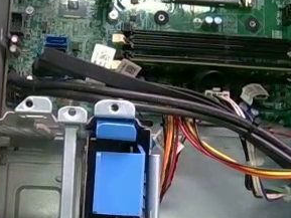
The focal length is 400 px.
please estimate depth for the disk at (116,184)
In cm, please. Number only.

16.4

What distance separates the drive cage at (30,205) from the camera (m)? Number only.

0.305

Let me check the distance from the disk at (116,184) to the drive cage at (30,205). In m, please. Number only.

0.167

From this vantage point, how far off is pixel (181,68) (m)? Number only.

0.296

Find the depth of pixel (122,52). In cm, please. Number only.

30.8

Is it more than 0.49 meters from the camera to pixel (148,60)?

No

